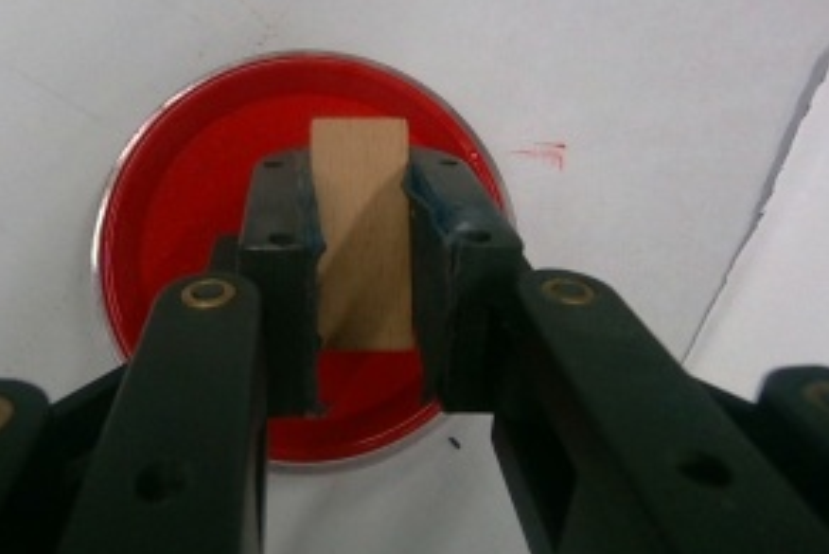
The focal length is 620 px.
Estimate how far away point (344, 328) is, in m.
0.099
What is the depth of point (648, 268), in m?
0.129
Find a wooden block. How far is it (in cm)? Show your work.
Pixel: (359, 146)
Endpoints: (358, 119), (364, 346)
Span in the image = sqrt((364 - 358)^2 + (346 - 119)^2) = 227 px
Real span: about 3.6 cm
Distance = focal length * real span / span in the image = 620 * 3.6 / 227 = 9.8 cm
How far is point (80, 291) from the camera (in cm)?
12.7
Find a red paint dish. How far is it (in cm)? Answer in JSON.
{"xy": [237, 117], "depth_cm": 11.9}
